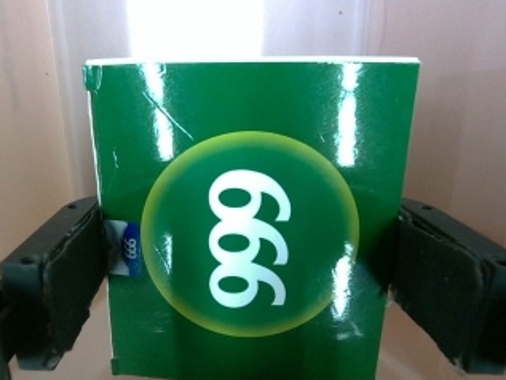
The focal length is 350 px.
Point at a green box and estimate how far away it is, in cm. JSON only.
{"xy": [251, 150], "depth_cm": 8.0}
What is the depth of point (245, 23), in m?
0.158
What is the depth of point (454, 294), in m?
0.068
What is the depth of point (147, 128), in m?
0.081
